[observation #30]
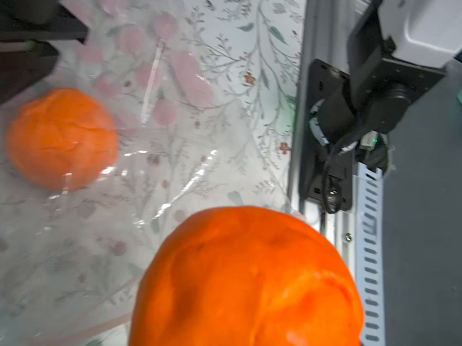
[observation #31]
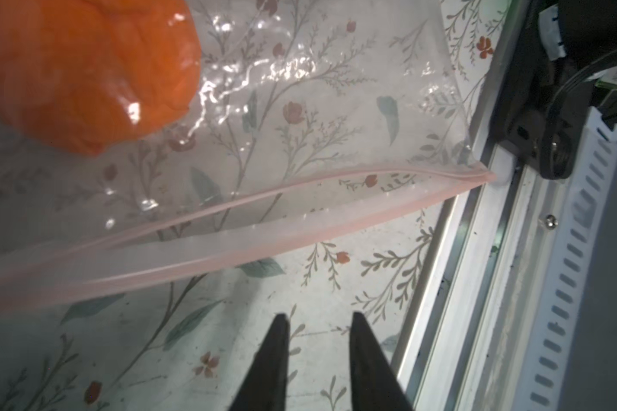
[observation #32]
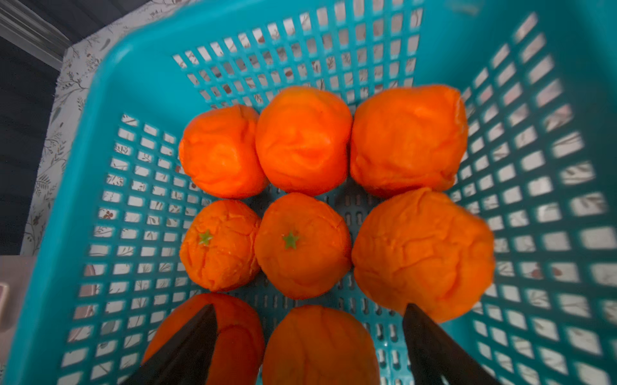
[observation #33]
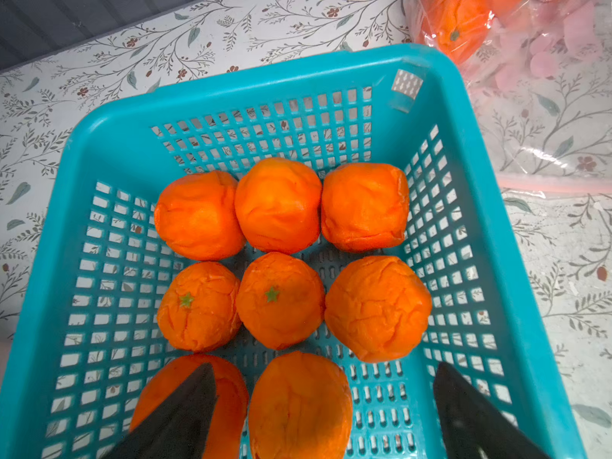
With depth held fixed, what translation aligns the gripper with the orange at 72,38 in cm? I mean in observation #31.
6.9 to the left, 8.0 up
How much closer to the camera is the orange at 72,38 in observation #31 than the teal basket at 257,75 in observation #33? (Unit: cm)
8.7
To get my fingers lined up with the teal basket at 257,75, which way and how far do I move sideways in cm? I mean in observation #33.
4.3 to the left
